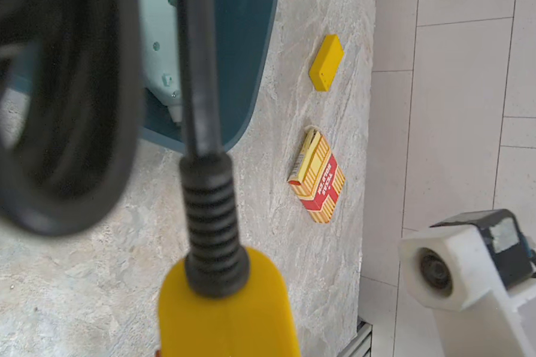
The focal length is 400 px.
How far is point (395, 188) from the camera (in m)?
0.664
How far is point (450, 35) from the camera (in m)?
0.593
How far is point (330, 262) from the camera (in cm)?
56.0
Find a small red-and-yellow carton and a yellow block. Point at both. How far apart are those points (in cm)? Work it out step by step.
Small red-and-yellow carton: pixel (315, 178), depth ≈ 46.6 cm
Yellow block: pixel (327, 60), depth ≈ 46.6 cm
Difference in the image plane ≈ 12.9 cm
Depth difference = 46.6 − 46.6 = 0.0 cm
Straight-line distance = √(difference in the image plane² + depth difference²) = √(12.9² + 0.0²) = 12.9 cm
